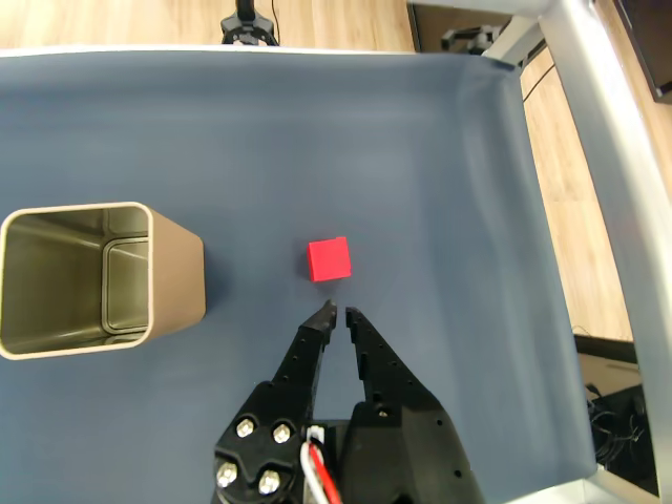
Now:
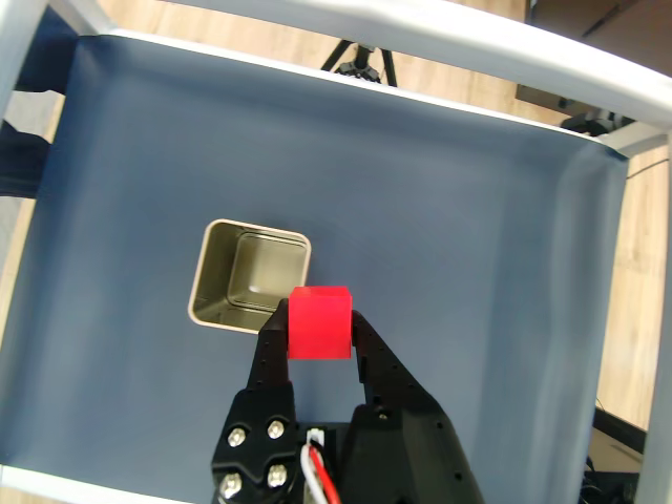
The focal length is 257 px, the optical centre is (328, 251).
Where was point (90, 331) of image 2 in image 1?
out of view
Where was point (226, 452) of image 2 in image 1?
on the gripper
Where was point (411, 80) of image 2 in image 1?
hidden
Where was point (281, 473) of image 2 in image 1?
on the gripper
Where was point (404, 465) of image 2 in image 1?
on the gripper
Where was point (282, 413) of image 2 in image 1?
on the gripper
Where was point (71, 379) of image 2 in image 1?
out of view
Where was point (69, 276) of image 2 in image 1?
out of view
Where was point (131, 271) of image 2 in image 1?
out of view
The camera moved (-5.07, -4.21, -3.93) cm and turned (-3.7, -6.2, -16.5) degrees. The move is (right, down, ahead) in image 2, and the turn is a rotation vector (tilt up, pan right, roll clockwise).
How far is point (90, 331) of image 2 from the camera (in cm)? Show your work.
Same point in image 1: out of view, so can't triangulate
Depth ≈ 24.7 cm
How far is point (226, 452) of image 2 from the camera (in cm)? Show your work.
Same point in image 1: it moves with the camera, so can't triangulate
Depth ≈ 7.0 cm
